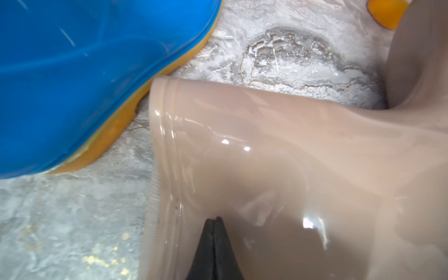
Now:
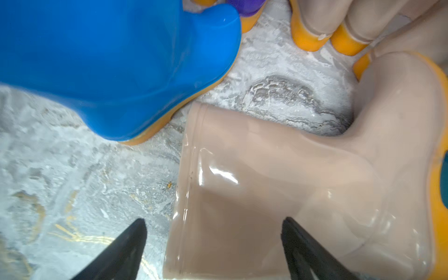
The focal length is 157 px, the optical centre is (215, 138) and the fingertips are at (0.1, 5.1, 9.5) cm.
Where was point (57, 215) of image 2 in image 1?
out of view
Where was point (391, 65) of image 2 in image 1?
out of view
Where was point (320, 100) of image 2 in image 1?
[340, 53]
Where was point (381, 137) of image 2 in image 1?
out of view
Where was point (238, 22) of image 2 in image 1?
out of view
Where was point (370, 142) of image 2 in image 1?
out of view
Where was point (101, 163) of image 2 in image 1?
[20, 215]
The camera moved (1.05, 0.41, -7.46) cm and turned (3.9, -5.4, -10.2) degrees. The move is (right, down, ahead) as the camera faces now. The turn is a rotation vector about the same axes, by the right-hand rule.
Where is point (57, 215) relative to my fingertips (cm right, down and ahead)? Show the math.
Same point in image 1: out of view, so can't triangulate
Depth by eye ≈ 16.5 cm
Right of the camera ≈ -16.6 cm
Down from the camera ≈ 7.7 cm
Offset = (right, down, depth) - fingertips = (-16.6, 7.7, 16.5) - (0.1, 5.1, 9.5) = (-16.7, 2.6, 7.0) cm
Between the fingers? no
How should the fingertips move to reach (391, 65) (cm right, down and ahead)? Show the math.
Same point in image 1: out of view, so can't triangulate
Depth by eye ≈ 18.5 cm
Right of the camera ≈ 21.0 cm
Down from the camera ≈ -8.0 cm
Offset = (right, down, depth) - fingertips = (21.0, -8.0, 18.5) - (0.1, 5.1, 9.5) = (20.9, -13.1, 9.0) cm
Between the fingers? no
